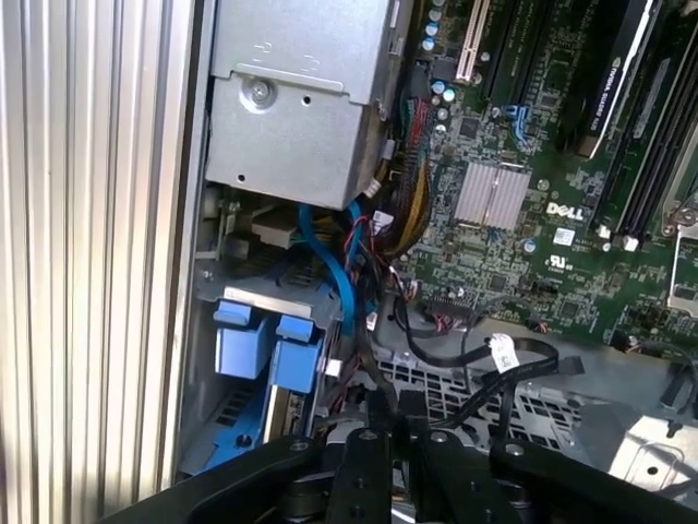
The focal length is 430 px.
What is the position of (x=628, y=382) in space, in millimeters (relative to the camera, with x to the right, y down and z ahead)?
(226, 93, 346)

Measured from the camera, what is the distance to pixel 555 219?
0.308m

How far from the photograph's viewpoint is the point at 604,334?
328 millimetres

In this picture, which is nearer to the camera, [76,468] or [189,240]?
[189,240]

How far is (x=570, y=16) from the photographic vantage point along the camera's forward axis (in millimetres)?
272

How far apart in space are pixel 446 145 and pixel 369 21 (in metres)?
0.156

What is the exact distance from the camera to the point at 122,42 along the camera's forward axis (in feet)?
0.558

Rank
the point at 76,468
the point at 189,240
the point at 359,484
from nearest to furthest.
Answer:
the point at 359,484 < the point at 189,240 < the point at 76,468

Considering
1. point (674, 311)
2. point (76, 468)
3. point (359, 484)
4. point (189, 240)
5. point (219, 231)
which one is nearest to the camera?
point (359, 484)

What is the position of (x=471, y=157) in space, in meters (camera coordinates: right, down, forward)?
(0.086, -0.077, 0.304)

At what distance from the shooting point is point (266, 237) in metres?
0.253

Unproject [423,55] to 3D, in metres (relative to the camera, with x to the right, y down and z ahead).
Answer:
(0.049, -0.141, 0.284)

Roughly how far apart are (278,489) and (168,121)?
5.82 inches

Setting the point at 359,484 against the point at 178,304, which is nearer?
the point at 359,484

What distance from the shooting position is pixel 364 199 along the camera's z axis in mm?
263

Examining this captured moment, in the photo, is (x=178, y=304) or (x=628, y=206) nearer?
(x=178, y=304)

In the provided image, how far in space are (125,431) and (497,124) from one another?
297 mm

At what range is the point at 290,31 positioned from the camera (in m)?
0.165

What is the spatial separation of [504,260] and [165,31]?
0.258 m

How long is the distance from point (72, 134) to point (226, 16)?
8.3cm

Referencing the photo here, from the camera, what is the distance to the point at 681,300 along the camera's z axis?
0.931 feet

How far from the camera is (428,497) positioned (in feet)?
0.325

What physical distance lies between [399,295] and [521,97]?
0.164 m
